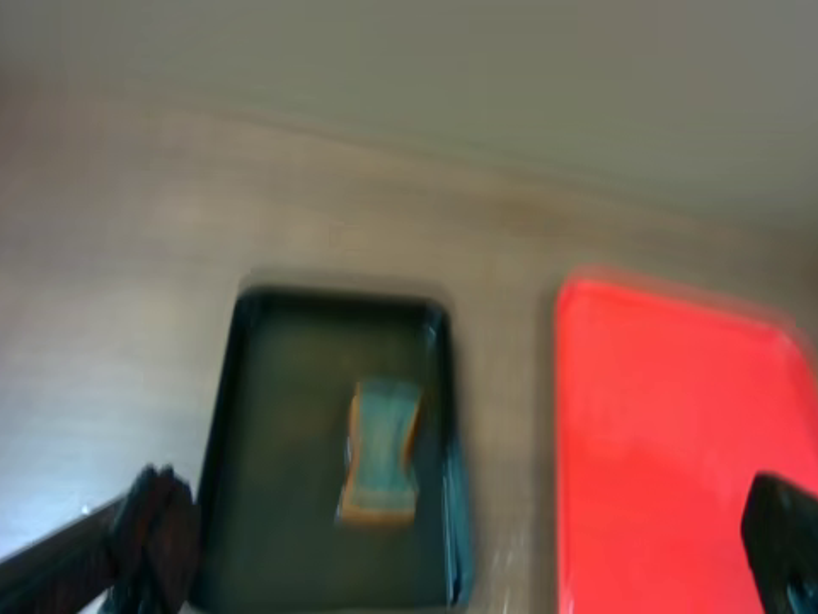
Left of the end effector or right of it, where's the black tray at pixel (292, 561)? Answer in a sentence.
To center on the black tray at pixel (292, 561), the arm must translate left.
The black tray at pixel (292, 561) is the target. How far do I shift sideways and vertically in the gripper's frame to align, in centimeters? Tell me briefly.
Go 12.3 centimeters to the left and 25.3 centimeters down.
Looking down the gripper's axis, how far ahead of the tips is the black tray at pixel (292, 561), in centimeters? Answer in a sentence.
Along where the gripper points, the separation between its tips and the black tray at pixel (292, 561) is 19.4 centimeters.
